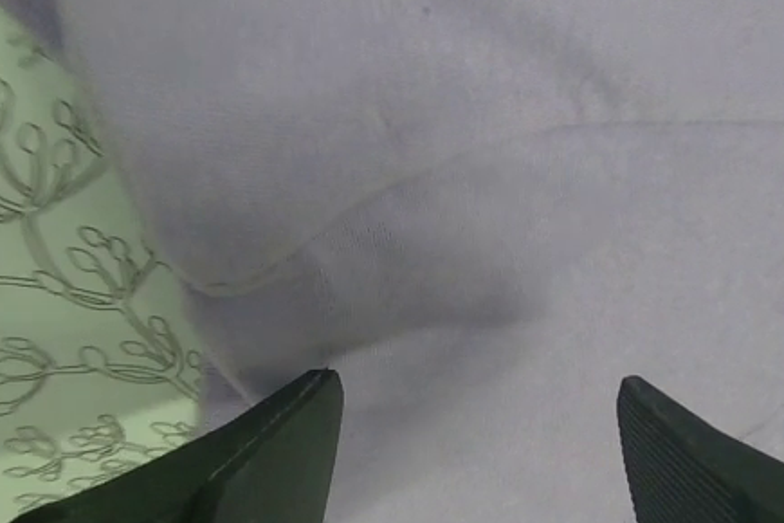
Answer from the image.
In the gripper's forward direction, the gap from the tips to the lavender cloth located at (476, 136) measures 4.1 cm.
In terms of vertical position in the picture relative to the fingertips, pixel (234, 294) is further up.
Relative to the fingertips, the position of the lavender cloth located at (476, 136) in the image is higher.
